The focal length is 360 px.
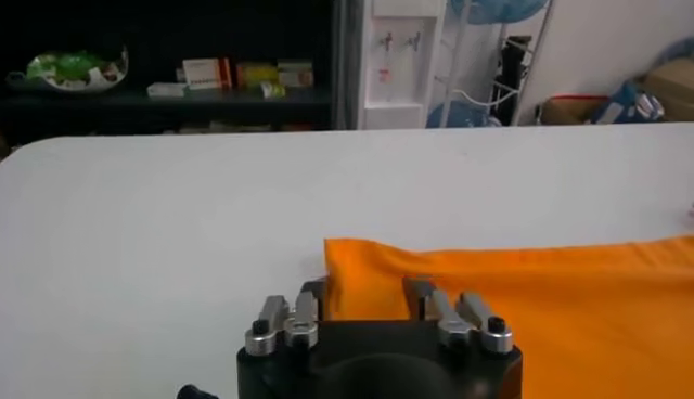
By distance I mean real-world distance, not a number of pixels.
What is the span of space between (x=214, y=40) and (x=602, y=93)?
2.012m

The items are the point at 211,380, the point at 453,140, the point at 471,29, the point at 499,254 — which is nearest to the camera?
the point at 211,380

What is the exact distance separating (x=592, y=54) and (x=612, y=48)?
102 mm

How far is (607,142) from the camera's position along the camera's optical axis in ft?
1.406

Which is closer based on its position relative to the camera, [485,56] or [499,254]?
[499,254]

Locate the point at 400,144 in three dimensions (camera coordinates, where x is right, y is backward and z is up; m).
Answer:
(0.060, -0.401, 0.068)

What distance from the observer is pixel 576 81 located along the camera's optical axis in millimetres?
1886

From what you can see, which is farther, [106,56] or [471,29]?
[471,29]

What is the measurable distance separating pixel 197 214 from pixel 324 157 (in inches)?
5.46

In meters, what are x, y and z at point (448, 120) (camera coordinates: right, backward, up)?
(0.458, -1.621, 0.382)

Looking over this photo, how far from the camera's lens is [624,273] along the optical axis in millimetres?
251

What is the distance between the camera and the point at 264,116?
1.662 metres

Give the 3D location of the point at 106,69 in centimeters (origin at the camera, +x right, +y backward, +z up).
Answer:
(-92.9, -136.8, 52.1)

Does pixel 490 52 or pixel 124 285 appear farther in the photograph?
pixel 490 52

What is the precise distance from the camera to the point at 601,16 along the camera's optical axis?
66.80 inches

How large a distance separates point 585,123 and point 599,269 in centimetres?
206.7

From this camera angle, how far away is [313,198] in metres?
0.314

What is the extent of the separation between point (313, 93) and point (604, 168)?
1.237m

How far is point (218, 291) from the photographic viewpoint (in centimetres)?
23.2

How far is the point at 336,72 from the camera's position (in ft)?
4.866

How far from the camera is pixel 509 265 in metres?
0.257

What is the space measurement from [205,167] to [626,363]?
13.98 inches

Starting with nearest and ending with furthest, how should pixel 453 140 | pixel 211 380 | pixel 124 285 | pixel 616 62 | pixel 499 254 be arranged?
pixel 211 380 → pixel 124 285 → pixel 499 254 → pixel 453 140 → pixel 616 62
